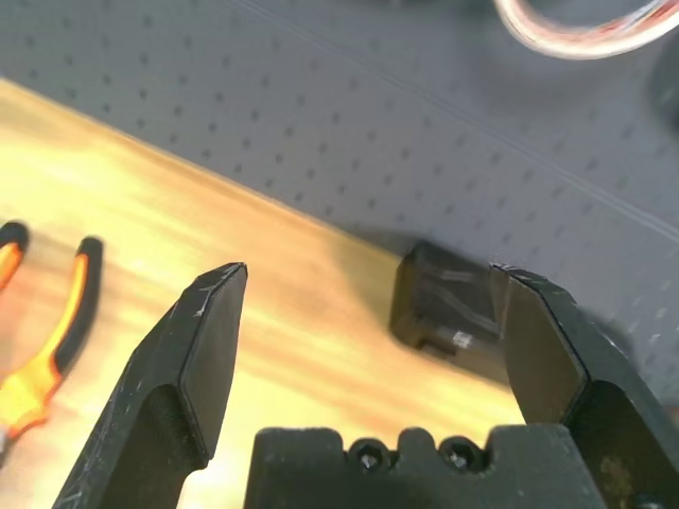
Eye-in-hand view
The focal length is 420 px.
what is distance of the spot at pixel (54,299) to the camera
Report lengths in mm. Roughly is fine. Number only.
215

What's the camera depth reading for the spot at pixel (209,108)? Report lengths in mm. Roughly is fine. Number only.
274

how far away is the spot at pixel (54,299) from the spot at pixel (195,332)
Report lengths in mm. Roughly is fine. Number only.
172

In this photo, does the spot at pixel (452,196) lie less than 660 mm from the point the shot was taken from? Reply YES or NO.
YES

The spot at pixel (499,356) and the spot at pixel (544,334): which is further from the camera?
spot at pixel (499,356)

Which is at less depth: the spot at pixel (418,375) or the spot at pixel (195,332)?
spot at pixel (195,332)

